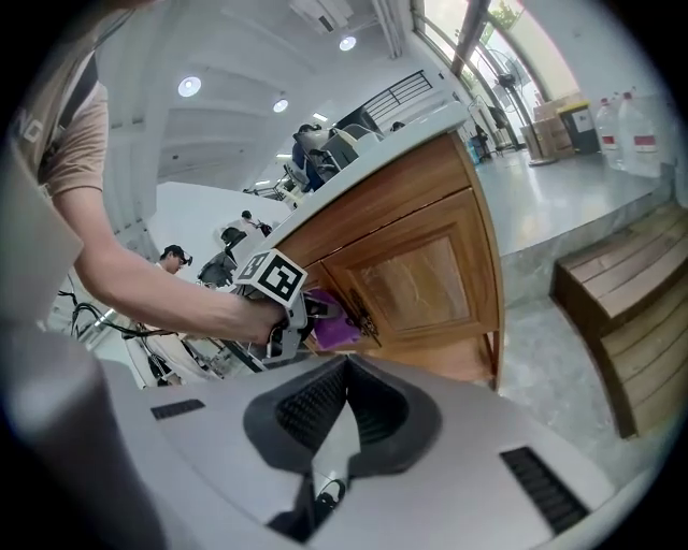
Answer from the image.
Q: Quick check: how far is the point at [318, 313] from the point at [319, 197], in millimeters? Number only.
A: 191
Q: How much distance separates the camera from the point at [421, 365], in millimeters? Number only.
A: 529
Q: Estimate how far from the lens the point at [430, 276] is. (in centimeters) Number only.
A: 25.7
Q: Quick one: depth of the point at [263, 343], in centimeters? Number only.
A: 21.8
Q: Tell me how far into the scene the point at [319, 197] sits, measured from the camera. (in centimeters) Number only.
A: 22.8
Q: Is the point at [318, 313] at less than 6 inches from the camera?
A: nope
